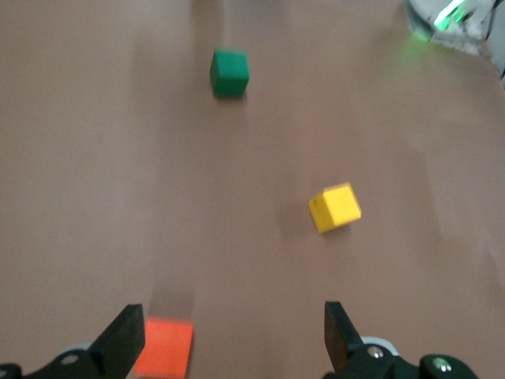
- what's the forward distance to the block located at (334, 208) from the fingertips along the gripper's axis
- Roughly 26.1 centimeters.
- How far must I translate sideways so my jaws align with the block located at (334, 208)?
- Estimate: 11.9 centimeters to the right.
